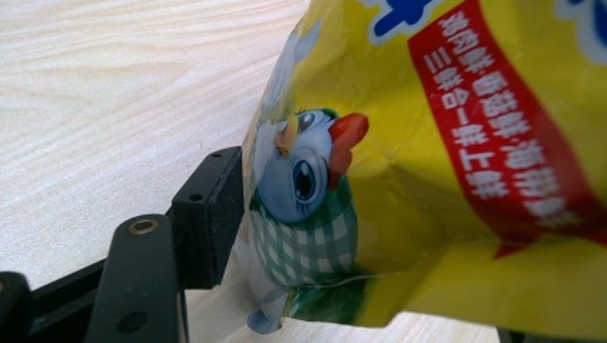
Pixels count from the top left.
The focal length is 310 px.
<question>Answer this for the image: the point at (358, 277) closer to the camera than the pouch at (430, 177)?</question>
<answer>no</answer>
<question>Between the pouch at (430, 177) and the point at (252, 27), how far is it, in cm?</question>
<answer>around 20.9cm</answer>
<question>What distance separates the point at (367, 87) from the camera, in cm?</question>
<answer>around 6.2cm</answer>
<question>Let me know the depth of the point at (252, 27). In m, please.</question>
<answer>around 0.219m</answer>
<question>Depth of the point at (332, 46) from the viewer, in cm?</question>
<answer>around 6.5cm</answer>
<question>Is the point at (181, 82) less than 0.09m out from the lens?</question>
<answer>no</answer>
